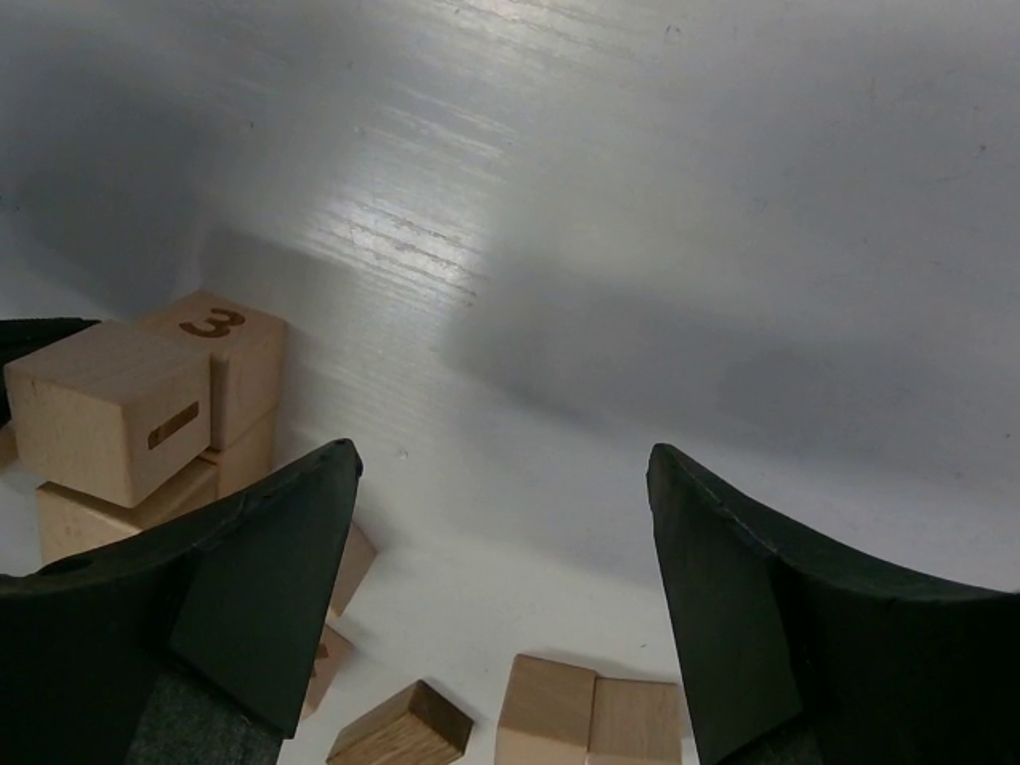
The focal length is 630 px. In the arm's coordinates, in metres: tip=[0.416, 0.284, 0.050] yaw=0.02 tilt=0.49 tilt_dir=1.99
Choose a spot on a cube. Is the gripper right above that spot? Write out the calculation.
Cube: at (112, 399)
Going straight down, the gripper lands at: (530, 395)
Gap right in the image ≈ -0.079 m
Gap up in the image ≈ 0.020 m
Image right, in the arm's axes = (cos(yaw), sin(yaw)) = (cos(0.02), sin(0.02)) = (1.000, 0.020)
Image up, in the arm's axes = (-sin(yaw), cos(yaw)) = (-0.020, 1.000)
Move = gap right * image right + gap up * image up = -0.079 * (1.000, 0.020) + 0.020 * (-0.020, 1.000) = (-0.079, 0.018) m
New position = tip + move = (0.416, 0.284) + (-0.079, 0.018) = (0.337, 0.302) m
Length of the move = sqrt((-0.079)^2 + 0.018^2) = 0.081 m
Lined up (within 0.02 m)? 0.081 >= 0.02, so no
